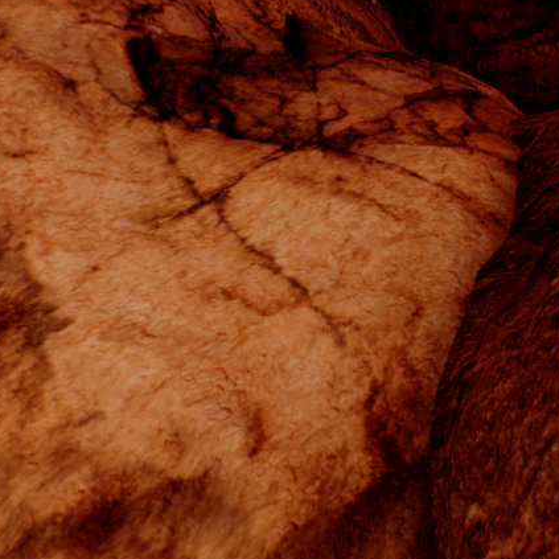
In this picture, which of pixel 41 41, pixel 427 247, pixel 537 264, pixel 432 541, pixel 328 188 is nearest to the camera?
pixel 537 264

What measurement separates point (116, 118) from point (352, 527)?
16.6 feet

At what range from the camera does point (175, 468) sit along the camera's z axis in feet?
11.6

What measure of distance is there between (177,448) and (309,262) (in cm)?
199

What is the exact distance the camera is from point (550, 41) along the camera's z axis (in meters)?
11.5

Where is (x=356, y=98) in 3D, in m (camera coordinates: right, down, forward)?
(1.13, -2.63, 5.92)

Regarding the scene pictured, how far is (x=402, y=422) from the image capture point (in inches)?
147

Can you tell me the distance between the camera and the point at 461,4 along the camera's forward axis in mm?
12469

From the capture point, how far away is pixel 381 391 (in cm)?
380

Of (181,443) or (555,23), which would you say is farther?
(555,23)

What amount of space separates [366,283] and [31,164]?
3.73 metres

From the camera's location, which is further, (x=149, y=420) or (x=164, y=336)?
(x=164, y=336)

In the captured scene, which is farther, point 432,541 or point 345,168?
point 345,168

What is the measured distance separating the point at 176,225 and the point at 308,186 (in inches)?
58.6

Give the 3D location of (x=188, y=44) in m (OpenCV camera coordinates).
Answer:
(-1.33, -3.55, 6.43)

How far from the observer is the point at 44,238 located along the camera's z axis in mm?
4462

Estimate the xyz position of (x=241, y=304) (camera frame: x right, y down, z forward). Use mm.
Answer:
(-334, 227, 4075)

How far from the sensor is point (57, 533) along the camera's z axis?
144 inches

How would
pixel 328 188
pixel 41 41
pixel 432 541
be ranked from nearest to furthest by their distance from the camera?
1. pixel 432 541
2. pixel 328 188
3. pixel 41 41

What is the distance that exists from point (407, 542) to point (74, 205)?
176 inches

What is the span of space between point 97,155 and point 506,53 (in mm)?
13116

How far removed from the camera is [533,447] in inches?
85.8

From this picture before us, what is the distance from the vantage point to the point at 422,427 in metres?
3.72
